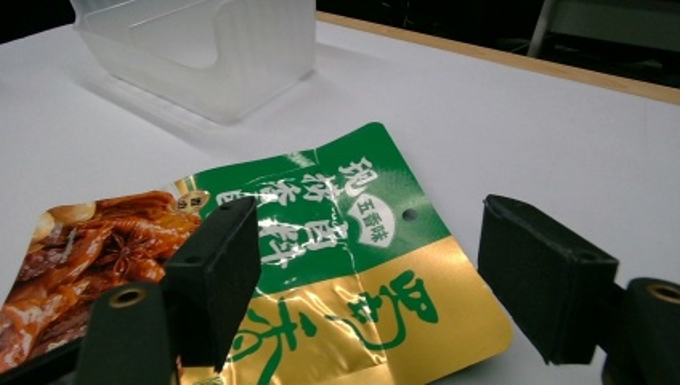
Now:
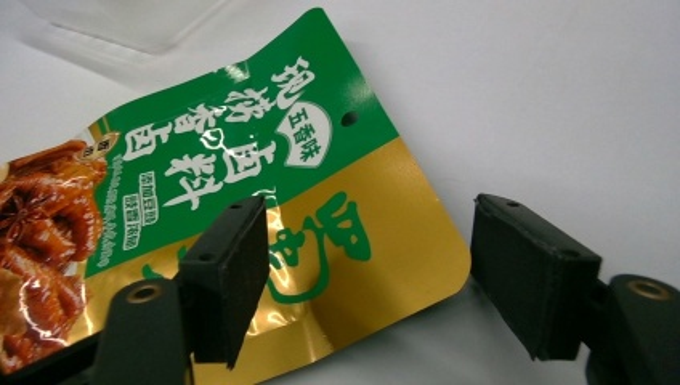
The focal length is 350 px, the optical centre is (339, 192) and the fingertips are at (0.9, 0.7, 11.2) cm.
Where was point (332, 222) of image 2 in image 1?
[404, 292]
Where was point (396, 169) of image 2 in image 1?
[452, 259]
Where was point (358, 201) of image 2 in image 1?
[424, 279]
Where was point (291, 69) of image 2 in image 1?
[356, 165]
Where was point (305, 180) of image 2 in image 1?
[377, 256]
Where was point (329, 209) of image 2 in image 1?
[401, 282]
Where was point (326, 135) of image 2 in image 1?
[391, 224]
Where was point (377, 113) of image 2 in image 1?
[432, 214]
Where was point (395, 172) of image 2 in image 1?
[451, 261]
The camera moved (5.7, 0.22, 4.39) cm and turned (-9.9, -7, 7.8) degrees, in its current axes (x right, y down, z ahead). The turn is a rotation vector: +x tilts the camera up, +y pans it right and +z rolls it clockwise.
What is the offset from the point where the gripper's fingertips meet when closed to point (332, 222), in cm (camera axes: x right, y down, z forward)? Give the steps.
In image 1: (404, 292)
Lens distortion: small
With the camera's turn undone = (404, 292) rotated by (9.9, 7, -7.8) degrees = (456, 219)
Disparity in x = 456 − 332 = 124 px
Pixels from centre = 456 − 339 = 117 px
Depth = (focal length × move right − pixels from centre × move ahead) ÷ disparity = (350 × 5.7 − 117 × 4.39) ÷ 124 = (1995 − 513.63) ÷ 124 = 1481.37 ÷ 124 = 11.9 cm
Right of the camera = (x − centre x) × depth ÷ focal length = (332 − 339) × 11.9 ÷ 350 = -0.2 cm
Down from the camera = (y − centre y) × depth ÷ focal length = (222 − 192) × 11.9 ÷ 350 = 1.0 cm
From the fingertips = (right, down, depth) − fingertips = (-0.2, 1.0, 11.9) − (0.9, 0.7, 11.2) = (-1.1, 0.3, 0.7) cm
Is that point where the fingertips would close? maybe
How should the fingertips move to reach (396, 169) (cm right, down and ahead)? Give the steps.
In image 1: (452, 259)
Lens distortion: small
With the camera's turn undone = (452, 259) rotated by (9.9, 7, -7.8) degrees = (504, 180)
Disparity in x = 504 − 396 = 108 px
Pixels from centre = 504 − 339 = 165 px
Depth = (focal length × move right − pixels from centre × move ahead) ÷ disparity = (350 × 5.7 − 165 × 4.39) ÷ 108 = (1995 − 724.35) ÷ 108 = 1270.65 ÷ 108 = 11.8 cm
Right of the camera = (x − centre x) × depth ÷ focal length = (396 − 339) × 11.8 ÷ 350 = 1.9 cm
Down from the camera = (y − centre y) × depth ÷ focal length = (169 − 192) × 11.8 ÷ 350 = -0.8 cm
From the fingertips = (right, down, depth) − fingertips = (1.9, -0.8, 11.8) − (0.9, 0.7, 11.2) = (1.0, -1.5, 0.6) cm
Is that point where the fingertips would close? maybe
